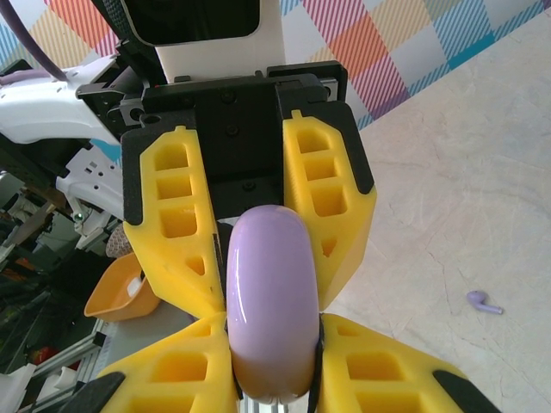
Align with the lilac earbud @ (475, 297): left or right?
right
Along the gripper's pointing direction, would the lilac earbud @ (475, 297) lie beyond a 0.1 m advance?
yep
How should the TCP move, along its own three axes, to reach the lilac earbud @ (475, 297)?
right by 0.207 m, then down by 0.162 m, then forward by 0.201 m
